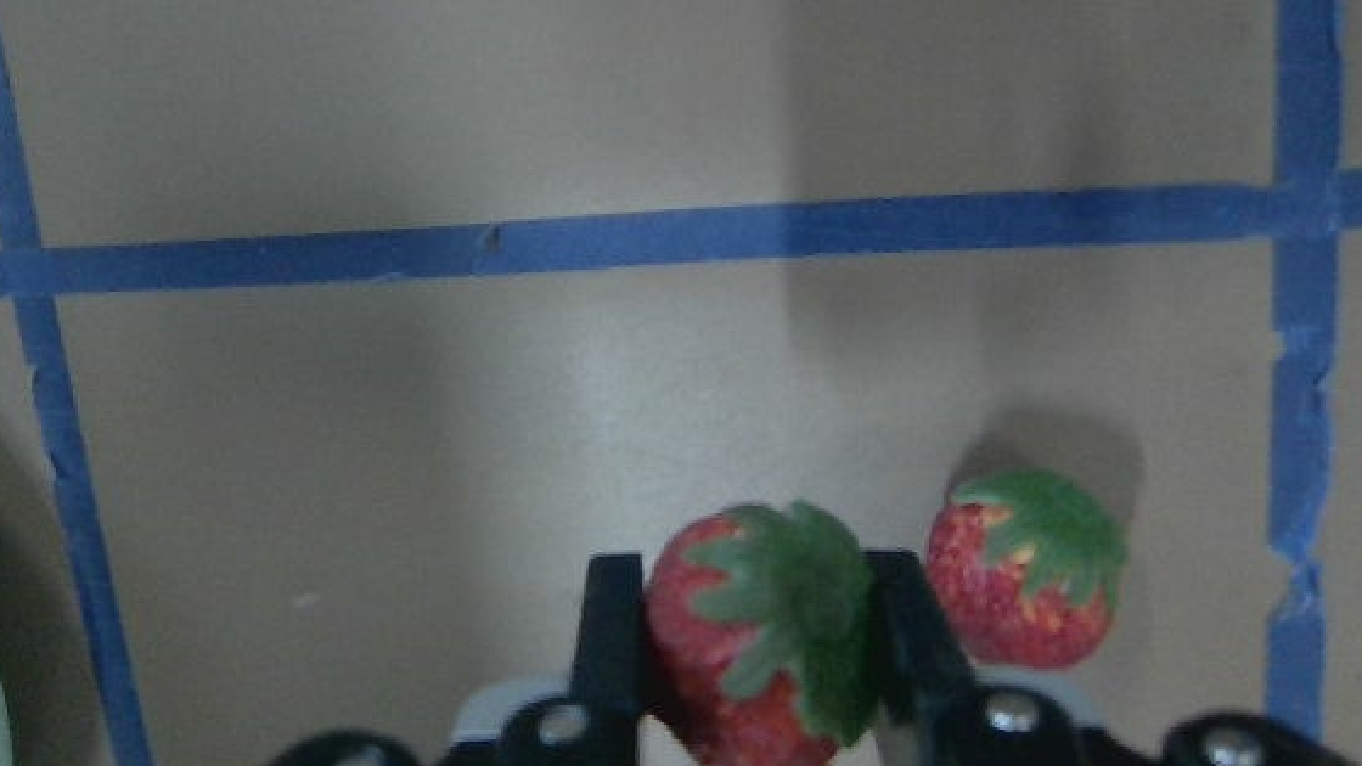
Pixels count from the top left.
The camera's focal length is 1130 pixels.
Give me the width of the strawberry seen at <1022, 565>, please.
Approximately 2.9 cm.
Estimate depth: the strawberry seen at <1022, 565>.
Approximately 17.4 cm.
